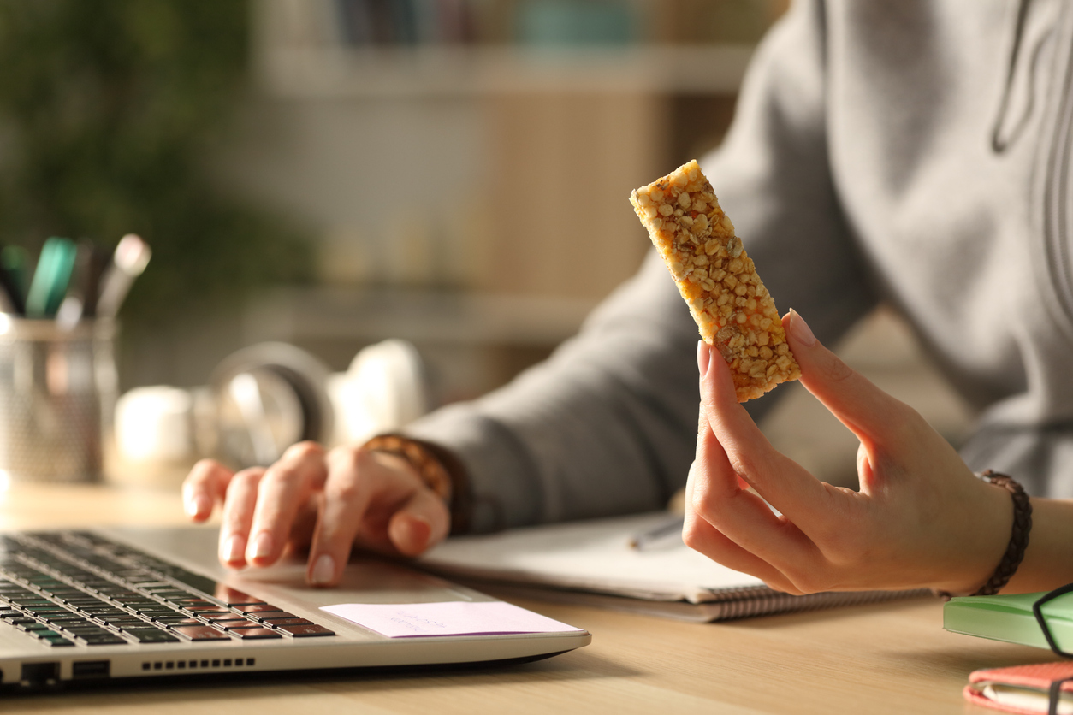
Query: Of point (957, 312) and the sticky note, which is a longer way from the camera?
Result: point (957, 312)
Query: Is the distance from the camera to point (1051, 478) smaller than the distance from the camera to the spiral notebook seen at (620, 572)? True or false?
Result: false
Query: Distance from camera to the brown beaded bracelet seen at (1014, 535): does it exceed 370 mm? True or false?
Result: true
Query: Please report the distance between the lens and point (613, 609). Roughly is fine.
Result: 823 mm
Query: Is point (447, 447) nearer than 660 mm to the camera or not? True or false?
Result: false
Query: Calculate the distance from the spiral notebook seen at (620, 572) to the sticky note seen at (446, 618). Roughly is fine.
Result: 125 mm
